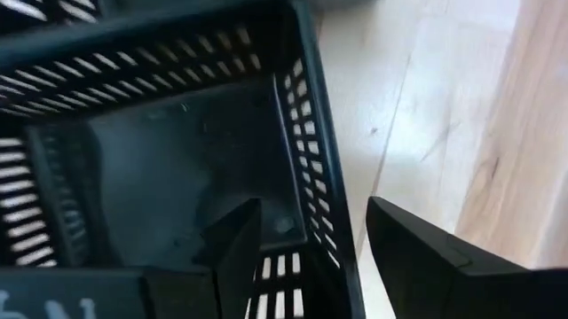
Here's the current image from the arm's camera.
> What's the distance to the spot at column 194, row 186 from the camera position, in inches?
5.9 inches.
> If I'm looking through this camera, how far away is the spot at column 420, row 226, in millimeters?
79 millimeters.
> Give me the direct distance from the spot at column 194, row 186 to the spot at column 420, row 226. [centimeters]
11.1 centimeters.
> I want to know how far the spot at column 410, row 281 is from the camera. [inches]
3.0 inches.
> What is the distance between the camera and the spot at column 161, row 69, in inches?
4.5 inches.
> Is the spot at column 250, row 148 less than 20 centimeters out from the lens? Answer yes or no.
Yes.
